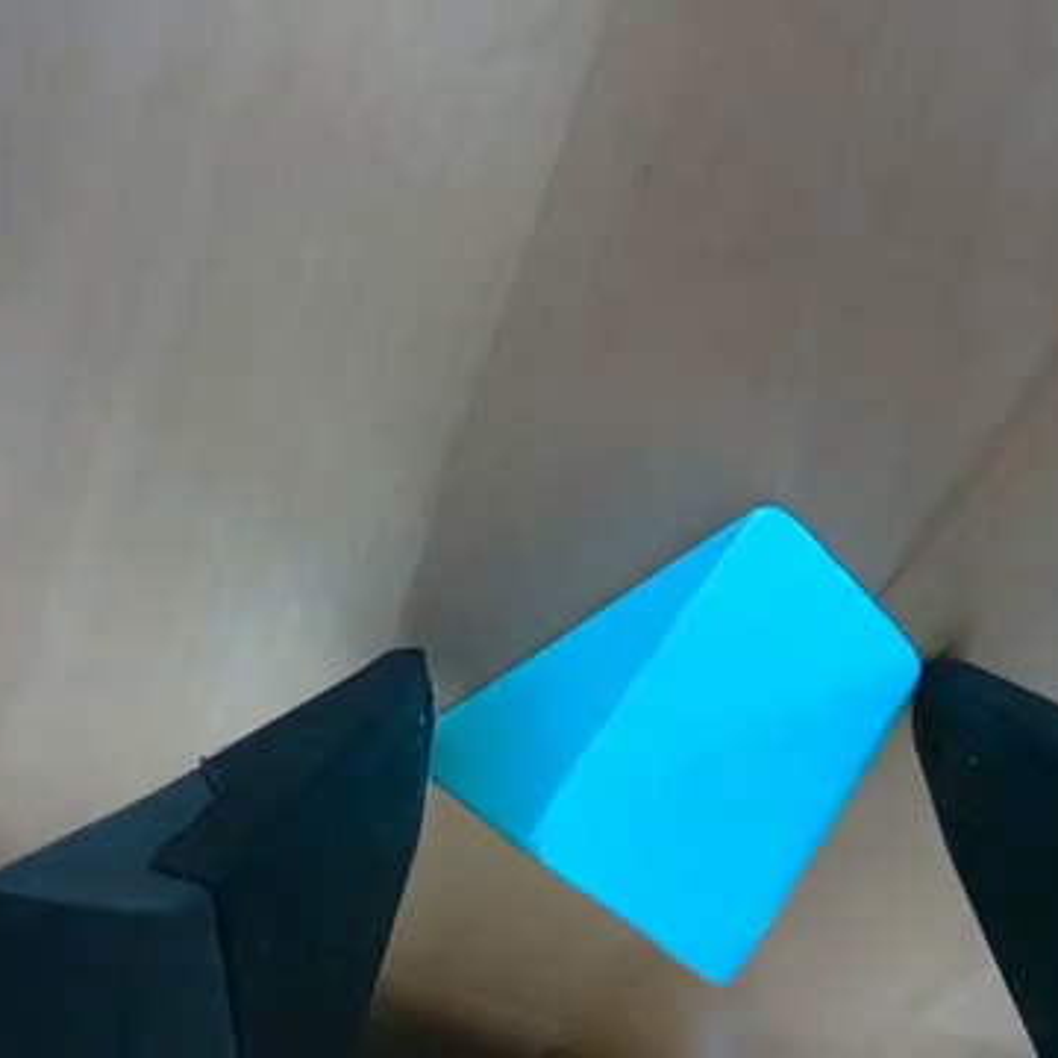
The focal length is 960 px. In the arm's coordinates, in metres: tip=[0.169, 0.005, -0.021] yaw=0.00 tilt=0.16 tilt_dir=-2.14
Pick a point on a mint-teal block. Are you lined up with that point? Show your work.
Mint-teal block: pixel (677, 747)
Spot straight below the gripper: (678, 706)
Offset right in the image ≈ 0.000 m
Offset up in the image ≈ 0.006 m (as if seen from straight overhead; perspective puts the point's pixel below the landing spot)
Image right, in the arm's axes = (cos(yaw), sin(yaw)) = (cos(0.00), sin(0.00)) = (1.000, 0.000)
Image up, in the arm's axes = (-sin(yaw), cos(yaw)) = (0.000, 1.000)
Move = offset right · image right + offset up · image up = 0.000 · (1.000, 0.000) + 0.006 · (0.000, 1.000) = (0.000, 0.006) m
Goal = tip + move = (0.169, 0.005) + (0.000, 0.006) = (0.169, 0.011) m
Distance to move = √(0.000² + 0.006²) = 0.006 m
Lined up (within 0.02 m)? 0.006 < 0.02, so yes
